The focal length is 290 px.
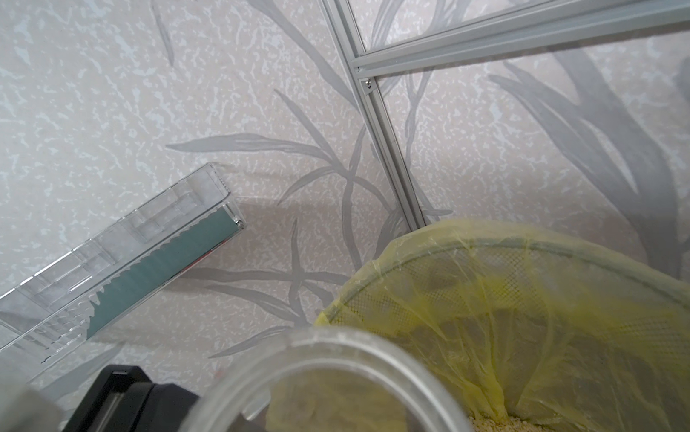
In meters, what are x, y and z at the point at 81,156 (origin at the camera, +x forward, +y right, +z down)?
(0.362, -0.358, -0.075)

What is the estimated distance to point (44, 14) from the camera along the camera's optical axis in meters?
0.311

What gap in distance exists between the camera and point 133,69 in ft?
1.205

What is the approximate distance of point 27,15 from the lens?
304mm

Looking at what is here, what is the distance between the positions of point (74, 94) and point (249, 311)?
416 millimetres

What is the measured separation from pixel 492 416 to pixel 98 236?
577mm

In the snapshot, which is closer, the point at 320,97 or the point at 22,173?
the point at 22,173

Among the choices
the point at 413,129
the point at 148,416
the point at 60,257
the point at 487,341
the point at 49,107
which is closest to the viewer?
the point at 148,416

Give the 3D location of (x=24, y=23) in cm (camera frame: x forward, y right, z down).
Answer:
(30.4, -37.1, -20.8)

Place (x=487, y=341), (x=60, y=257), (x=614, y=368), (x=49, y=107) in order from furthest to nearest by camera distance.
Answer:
1. (x=60, y=257)
2. (x=49, y=107)
3. (x=487, y=341)
4. (x=614, y=368)

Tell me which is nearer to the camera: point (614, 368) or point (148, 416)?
point (148, 416)

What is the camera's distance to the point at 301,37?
468 millimetres

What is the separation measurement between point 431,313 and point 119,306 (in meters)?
0.379

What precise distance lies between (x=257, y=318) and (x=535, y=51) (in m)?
0.572

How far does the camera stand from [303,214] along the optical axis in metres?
0.558

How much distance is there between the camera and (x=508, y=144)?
40.3 cm

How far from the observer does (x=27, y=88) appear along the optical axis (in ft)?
1.045

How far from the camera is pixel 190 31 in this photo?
0.390m

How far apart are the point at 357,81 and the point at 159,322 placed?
523 mm

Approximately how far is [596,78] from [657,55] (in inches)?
1.61

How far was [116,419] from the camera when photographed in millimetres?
99

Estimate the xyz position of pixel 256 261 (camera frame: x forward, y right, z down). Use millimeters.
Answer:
(534, -171, 81)

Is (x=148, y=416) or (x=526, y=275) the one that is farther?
(x=526, y=275)
